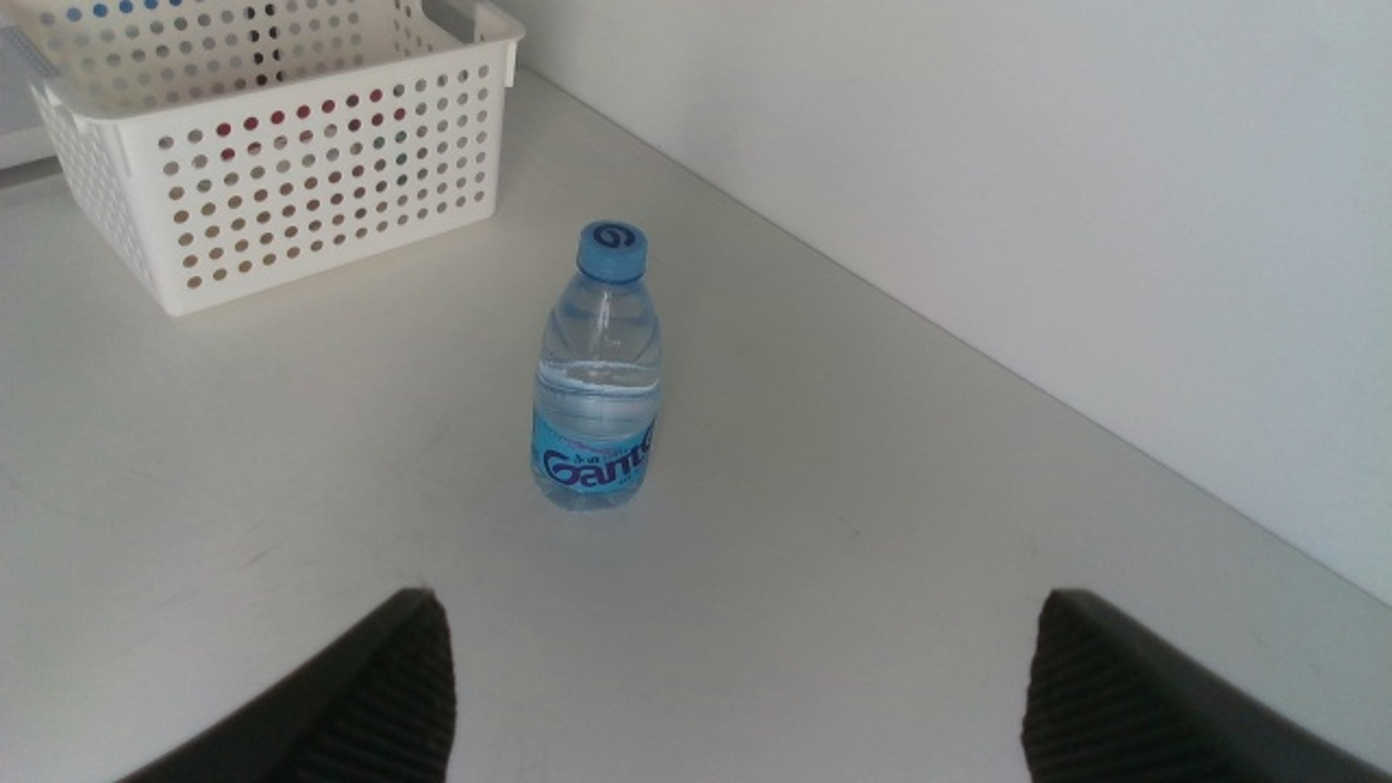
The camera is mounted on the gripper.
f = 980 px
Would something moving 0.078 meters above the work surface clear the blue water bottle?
no
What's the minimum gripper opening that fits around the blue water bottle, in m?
0.058 meters
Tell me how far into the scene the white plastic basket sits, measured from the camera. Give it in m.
0.543 meters
